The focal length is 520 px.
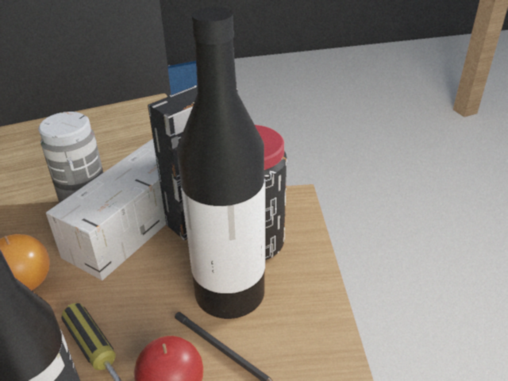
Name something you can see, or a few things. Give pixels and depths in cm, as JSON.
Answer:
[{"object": "box", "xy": [110, 214], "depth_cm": 55.8}, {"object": "bottle", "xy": [222, 178], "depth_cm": 42.4}]

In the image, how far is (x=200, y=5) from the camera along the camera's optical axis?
108.97 inches

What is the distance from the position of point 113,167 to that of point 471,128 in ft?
6.86

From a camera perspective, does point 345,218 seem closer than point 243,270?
No

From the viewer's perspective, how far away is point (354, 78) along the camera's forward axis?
109.11 inches

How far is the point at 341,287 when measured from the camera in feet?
1.85

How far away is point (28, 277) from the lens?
0.54 m

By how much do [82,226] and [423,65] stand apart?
2.70m

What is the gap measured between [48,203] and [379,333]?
1081 millimetres

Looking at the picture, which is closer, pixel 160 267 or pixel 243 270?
pixel 243 270

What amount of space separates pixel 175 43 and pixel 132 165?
93.73 inches

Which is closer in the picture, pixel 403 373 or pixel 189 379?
pixel 189 379

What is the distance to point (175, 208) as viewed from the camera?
607mm

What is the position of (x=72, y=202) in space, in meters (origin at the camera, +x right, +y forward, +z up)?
(-0.201, 0.576, -0.013)

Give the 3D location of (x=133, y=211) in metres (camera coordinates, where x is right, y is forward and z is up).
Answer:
(-0.136, 0.586, -0.024)

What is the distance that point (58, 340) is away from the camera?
369 millimetres

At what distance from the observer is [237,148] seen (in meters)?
0.42

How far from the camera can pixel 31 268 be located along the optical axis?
53.7 centimetres
